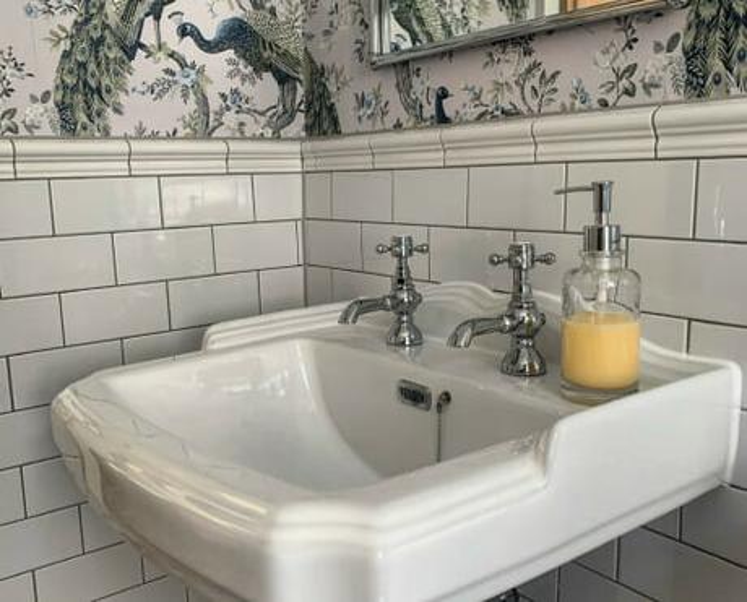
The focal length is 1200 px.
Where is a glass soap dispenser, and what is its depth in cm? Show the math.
Location: (600, 312)
Opposite edges: (600, 403), (601, 182)
Apparent span = sqrt((601 - 600)^2 + (403 - 182)^2) = 221 px
Real span: about 19.5 cm
Distance = focal length * real span / apparent span = 1200 * 19.5 / 221 = 105.9 cm
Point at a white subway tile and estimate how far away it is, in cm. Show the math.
Location: (639, 195)
Opposite edges: (570, 193), (694, 198)
Apparent span = sqrt((694 - 570)^2 + (198 - 193)^2) = 124 px
Real span: about 11.5 cm
Distance = focal length * real span / apparent span = 1200 * 11.5 / 124 = 111.3 cm
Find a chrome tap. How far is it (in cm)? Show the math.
Location: (513, 315)
Opposite edges: (505, 374), (523, 242)
Apparent span = sqrt((523 - 505)^2 + (374 - 242)^2) = 133 px
Real span: about 12.7 cm
Distance = focal length * real span / apparent span = 1200 * 12.7 / 133 = 114.6 cm
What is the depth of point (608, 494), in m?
0.96
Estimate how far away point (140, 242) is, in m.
1.45
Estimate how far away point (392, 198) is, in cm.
140.3
